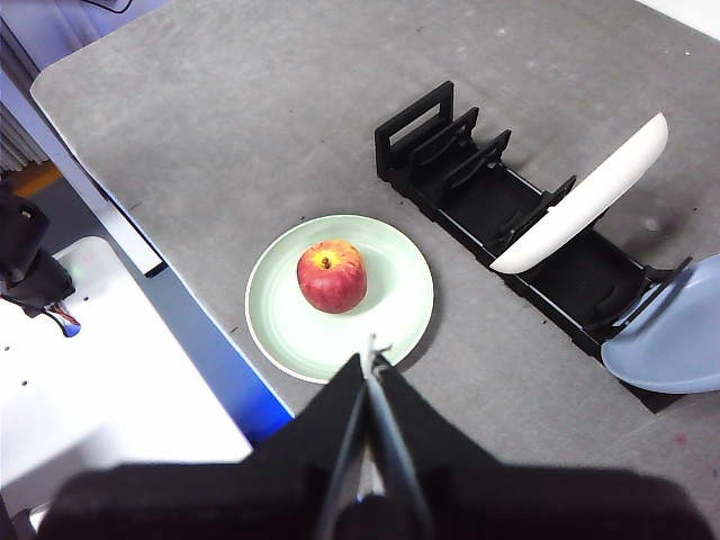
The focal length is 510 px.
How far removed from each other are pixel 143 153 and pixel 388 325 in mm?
409

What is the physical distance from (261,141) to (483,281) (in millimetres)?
348

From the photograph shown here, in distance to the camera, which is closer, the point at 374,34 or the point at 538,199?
the point at 538,199

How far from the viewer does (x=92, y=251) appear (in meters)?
0.602

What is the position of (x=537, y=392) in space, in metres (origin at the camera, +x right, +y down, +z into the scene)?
(0.165, 0.122, 0.500)

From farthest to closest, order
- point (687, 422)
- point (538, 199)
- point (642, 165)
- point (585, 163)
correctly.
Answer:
point (585, 163), point (538, 199), point (687, 422), point (642, 165)

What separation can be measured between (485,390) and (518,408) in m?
0.034

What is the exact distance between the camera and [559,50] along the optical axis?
74.1 centimetres

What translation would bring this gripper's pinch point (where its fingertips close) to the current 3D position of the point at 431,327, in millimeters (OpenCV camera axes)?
(67, 38, 406)

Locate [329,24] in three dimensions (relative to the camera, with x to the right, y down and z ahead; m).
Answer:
(-0.062, -0.382, 0.795)

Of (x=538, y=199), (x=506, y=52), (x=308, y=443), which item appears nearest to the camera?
(x=308, y=443)

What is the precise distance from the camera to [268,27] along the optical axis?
79.6 centimetres

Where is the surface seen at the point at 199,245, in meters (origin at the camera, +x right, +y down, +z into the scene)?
(-0.200, -0.027, 0.601)

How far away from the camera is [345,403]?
100 mm

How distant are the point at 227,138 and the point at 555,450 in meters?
0.542

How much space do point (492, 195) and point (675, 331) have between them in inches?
9.43

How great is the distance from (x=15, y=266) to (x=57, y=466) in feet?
0.636

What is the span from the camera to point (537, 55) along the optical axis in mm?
737

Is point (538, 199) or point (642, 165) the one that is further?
point (538, 199)

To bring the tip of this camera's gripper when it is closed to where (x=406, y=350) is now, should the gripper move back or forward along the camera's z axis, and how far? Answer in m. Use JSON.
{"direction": "forward", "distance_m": 0.369}

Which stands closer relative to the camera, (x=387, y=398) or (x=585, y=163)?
(x=387, y=398)

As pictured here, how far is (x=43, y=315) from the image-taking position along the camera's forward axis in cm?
55.6

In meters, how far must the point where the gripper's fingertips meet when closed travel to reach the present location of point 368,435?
0.021

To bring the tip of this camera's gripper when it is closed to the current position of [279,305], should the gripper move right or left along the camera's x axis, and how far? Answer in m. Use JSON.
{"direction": "left", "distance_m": 0.097}

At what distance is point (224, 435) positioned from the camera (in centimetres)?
49.2

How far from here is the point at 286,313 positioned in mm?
545

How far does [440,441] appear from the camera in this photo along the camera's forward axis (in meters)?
0.087
